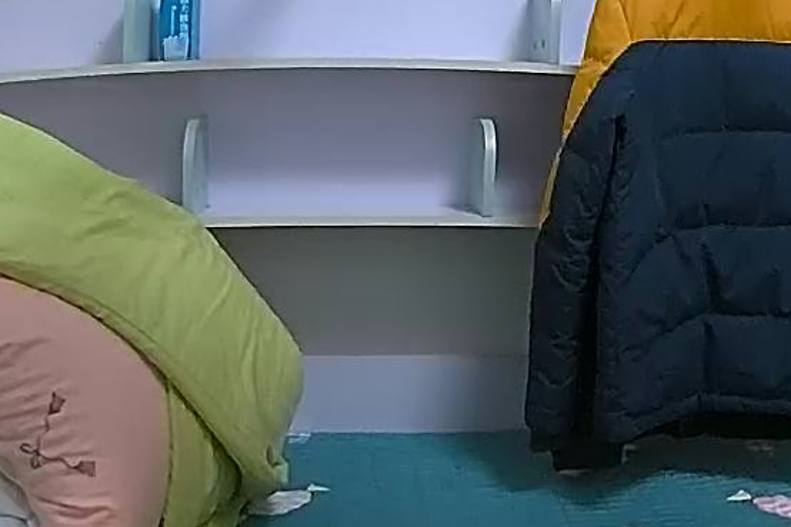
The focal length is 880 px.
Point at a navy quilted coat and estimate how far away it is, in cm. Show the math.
Location: (728, 229)
Endpoints: (720, 414), (729, 42)
Size in pixels = √((729 − 720)² + (414 − 42)²) = 372 px
Real size ≈ 52.0 cm
Distance = focal length × real size / size in pixels = 880 × 52.0 / 372 = 123.0 cm
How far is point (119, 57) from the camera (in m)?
1.203
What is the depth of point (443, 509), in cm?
121.6
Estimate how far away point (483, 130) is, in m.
1.275
